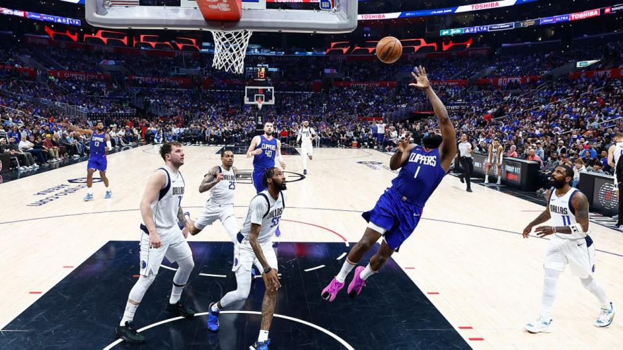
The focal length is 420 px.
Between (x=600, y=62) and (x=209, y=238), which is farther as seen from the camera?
(x=600, y=62)

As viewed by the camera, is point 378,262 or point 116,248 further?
point 116,248

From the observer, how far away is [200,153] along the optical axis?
2316 centimetres

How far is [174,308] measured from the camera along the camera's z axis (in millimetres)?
4535

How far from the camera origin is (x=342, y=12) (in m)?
8.14

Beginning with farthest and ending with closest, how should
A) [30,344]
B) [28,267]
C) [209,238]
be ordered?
[209,238] > [28,267] > [30,344]

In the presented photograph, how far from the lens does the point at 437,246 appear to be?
7379 mm

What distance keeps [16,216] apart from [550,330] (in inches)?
384

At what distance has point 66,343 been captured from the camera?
394 cm

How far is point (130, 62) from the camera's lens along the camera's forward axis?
147ft

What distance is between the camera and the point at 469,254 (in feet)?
22.9

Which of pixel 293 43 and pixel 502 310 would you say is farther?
pixel 293 43

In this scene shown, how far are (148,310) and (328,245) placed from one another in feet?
11.1

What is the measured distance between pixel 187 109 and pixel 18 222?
34.1 metres

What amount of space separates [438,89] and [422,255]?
3558 centimetres

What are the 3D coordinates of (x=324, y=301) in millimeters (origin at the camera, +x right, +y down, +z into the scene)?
(161, 1535, 5051)

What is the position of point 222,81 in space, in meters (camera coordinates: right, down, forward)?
(-9.66, -10.22, 45.50)

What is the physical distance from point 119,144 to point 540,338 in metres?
25.9

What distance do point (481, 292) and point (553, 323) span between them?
947 mm

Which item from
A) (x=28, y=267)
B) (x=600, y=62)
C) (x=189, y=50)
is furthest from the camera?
(x=189, y=50)

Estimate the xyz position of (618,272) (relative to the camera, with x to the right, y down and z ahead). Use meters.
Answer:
(4.59, 1.46, 6.25)

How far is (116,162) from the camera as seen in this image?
711 inches

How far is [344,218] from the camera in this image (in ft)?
30.4
